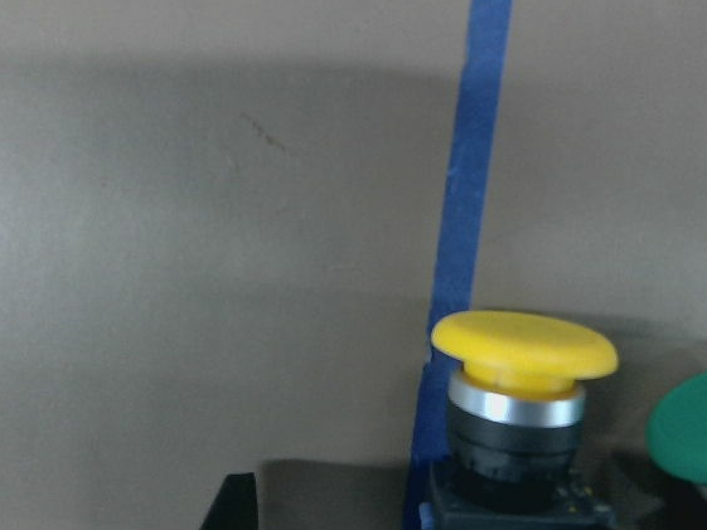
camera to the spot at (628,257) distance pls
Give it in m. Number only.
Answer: 0.147
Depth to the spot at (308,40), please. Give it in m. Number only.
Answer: 0.147
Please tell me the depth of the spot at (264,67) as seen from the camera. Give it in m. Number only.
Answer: 0.147
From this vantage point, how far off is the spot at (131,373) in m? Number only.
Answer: 0.151
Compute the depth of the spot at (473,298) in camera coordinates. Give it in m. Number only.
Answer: 0.148
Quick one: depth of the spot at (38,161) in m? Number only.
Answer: 0.149
